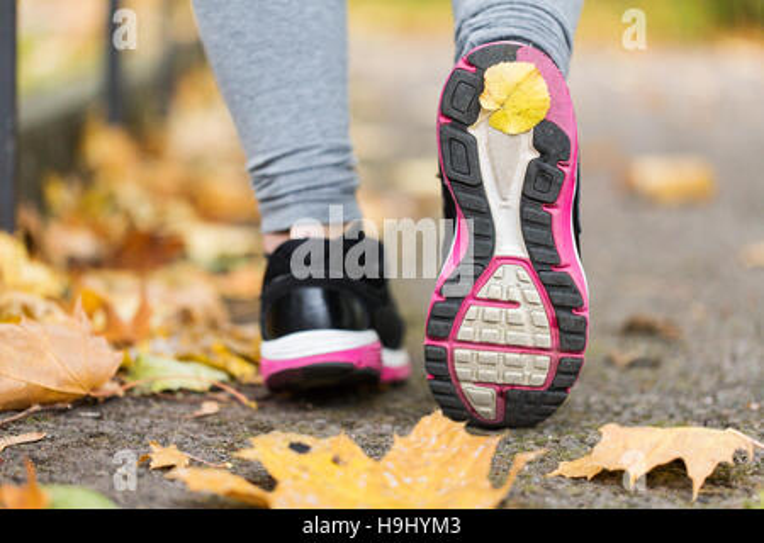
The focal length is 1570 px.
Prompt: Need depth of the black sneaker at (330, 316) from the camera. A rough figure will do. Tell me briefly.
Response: Approximately 39 inches.

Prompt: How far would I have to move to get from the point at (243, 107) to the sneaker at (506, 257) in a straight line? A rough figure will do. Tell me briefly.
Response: Just about 8 inches.

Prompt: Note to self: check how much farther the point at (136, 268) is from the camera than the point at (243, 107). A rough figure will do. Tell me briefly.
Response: The gap is 14 inches.

